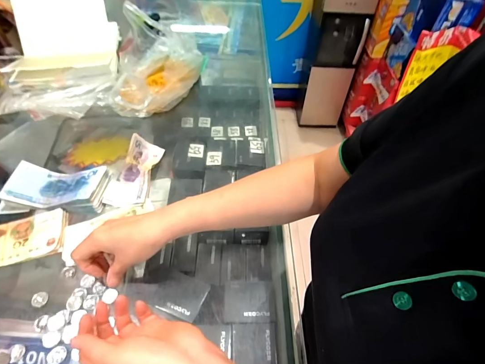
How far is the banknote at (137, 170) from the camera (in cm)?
47.5
